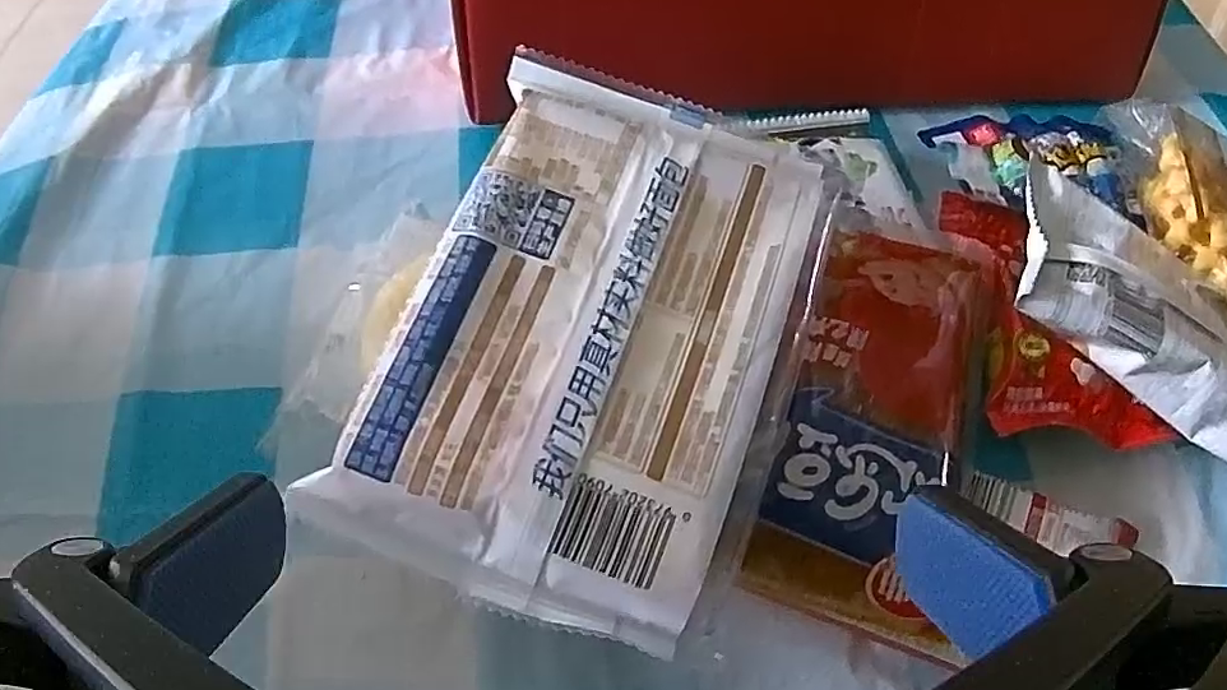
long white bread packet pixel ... [573, 342]
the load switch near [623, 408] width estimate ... Load switch not found.
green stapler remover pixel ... Not in frame.
